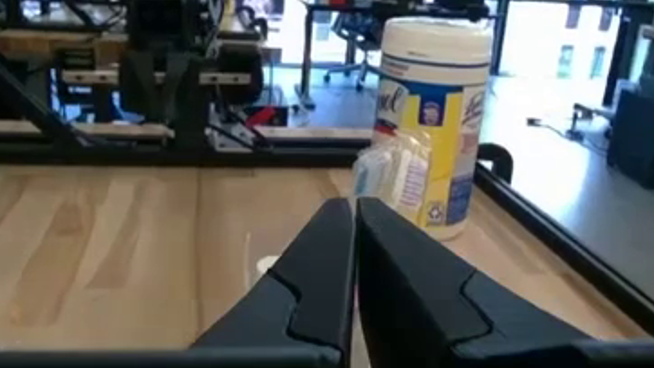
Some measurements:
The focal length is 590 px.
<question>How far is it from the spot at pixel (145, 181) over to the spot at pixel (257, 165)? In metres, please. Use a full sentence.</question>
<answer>The spot at pixel (145, 181) and the spot at pixel (257, 165) sit about 0.142 m from each other.</answer>
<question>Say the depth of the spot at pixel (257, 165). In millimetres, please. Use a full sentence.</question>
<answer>The spot at pixel (257, 165) appears at a camera distance of 749 mm.</answer>
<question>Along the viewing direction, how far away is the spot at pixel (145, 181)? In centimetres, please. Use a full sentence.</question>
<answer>Along the camera's viewing axis, the spot at pixel (145, 181) is 67.9 cm out.</answer>
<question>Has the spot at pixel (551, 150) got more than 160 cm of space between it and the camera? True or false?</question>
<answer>true</answer>
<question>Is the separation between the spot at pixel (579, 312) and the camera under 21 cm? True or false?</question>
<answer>false</answer>
